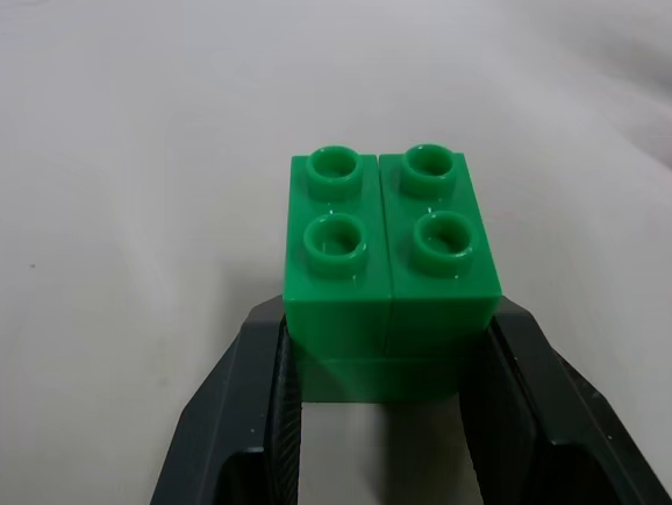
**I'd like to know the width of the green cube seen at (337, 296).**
0.6 inches

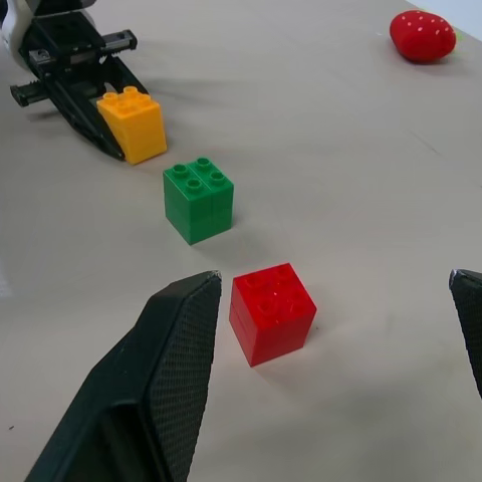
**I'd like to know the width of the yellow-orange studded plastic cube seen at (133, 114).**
1.3 inches

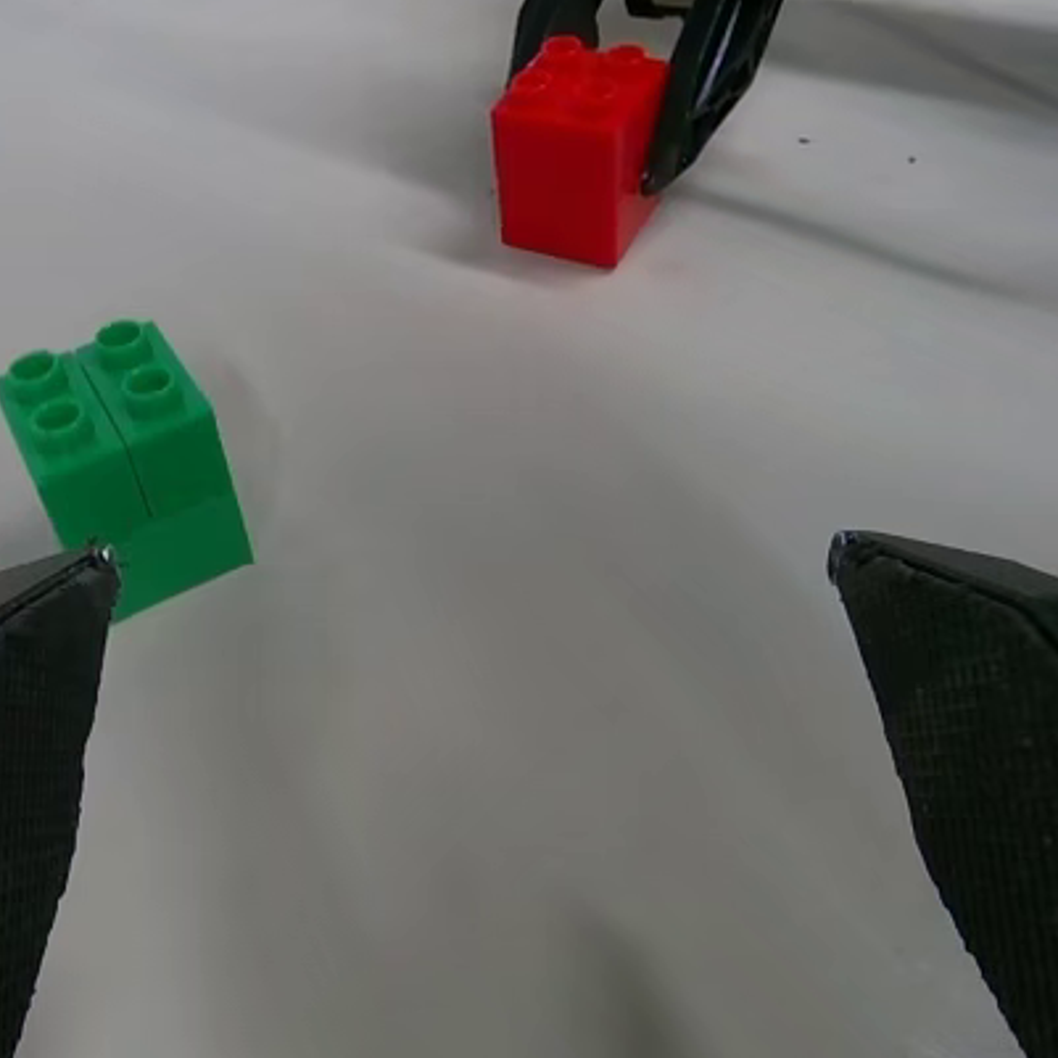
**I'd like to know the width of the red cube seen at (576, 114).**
1.3 inches

